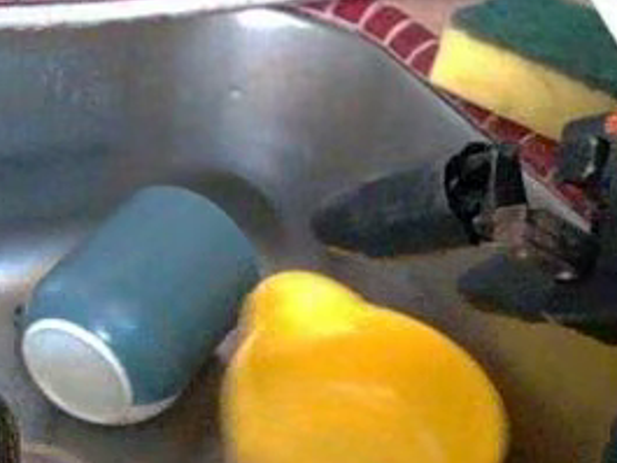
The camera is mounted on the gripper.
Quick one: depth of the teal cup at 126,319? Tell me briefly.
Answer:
15.4 inches from the camera.
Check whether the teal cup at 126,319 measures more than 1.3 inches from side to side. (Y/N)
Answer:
Y.
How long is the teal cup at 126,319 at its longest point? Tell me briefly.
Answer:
4.5 inches or so.
